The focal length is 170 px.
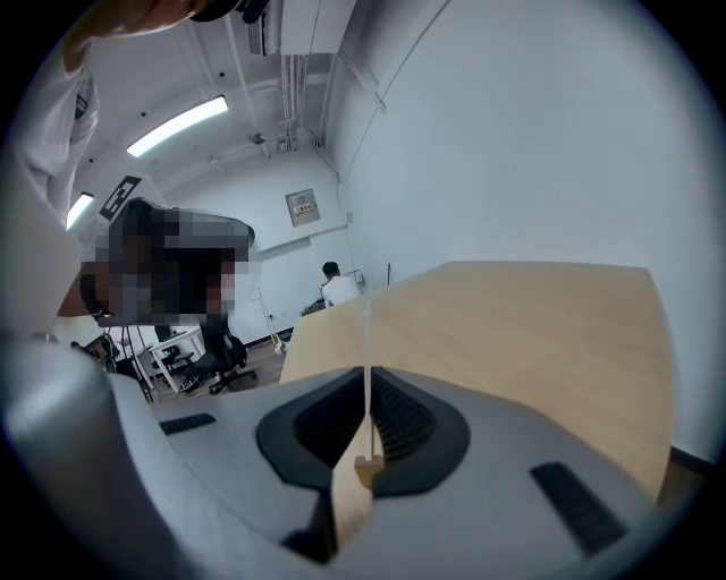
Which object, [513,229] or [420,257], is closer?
[513,229]

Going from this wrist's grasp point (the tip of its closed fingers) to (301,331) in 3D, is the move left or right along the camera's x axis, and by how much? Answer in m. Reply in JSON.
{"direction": "left", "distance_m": 0.235}

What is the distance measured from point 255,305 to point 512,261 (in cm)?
317.7

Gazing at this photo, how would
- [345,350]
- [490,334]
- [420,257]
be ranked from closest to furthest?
[490,334]
[345,350]
[420,257]

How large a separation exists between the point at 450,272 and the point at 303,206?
2.511 m

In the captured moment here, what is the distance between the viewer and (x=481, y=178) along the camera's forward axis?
61.9 centimetres

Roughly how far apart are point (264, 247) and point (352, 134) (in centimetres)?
199.7

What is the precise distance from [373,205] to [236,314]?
2.735 meters

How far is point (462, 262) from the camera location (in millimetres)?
910

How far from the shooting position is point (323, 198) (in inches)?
100.38

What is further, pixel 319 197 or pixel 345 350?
pixel 319 197

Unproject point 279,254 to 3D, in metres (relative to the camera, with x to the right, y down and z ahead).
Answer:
(-1.386, -0.516, 2.559)

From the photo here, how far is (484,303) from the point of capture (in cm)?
39.5

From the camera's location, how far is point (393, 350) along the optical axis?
1.110 feet

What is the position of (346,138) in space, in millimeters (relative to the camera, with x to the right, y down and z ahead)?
(-235, -1803, 1698)

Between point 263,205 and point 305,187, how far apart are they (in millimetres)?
727

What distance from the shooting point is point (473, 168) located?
632 mm

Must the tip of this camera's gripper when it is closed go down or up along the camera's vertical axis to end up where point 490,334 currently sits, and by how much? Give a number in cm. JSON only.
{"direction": "down", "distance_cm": 3.9}

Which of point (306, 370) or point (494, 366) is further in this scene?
point (306, 370)

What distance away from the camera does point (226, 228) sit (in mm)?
122

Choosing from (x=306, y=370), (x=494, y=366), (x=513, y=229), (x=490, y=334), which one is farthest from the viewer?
(x=513, y=229)

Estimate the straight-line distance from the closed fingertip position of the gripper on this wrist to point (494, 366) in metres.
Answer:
0.233

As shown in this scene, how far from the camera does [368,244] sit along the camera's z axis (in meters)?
2.298

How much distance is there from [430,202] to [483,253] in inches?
18.76

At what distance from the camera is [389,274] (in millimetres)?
2014

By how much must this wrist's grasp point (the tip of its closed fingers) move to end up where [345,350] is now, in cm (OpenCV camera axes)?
(-4.1, 10.0, 28.3)

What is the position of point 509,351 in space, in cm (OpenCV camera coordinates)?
(23.4, 10.7, 22.0)
